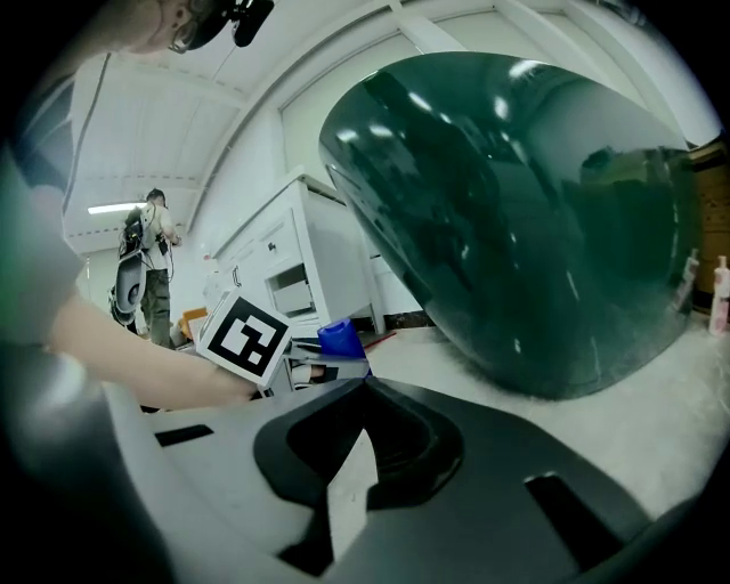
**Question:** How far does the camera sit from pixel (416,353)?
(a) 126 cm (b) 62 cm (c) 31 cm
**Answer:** b

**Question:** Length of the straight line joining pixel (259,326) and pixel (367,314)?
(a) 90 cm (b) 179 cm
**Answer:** a

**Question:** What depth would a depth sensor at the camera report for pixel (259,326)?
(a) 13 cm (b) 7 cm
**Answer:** a

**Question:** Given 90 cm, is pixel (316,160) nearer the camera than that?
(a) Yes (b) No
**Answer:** b

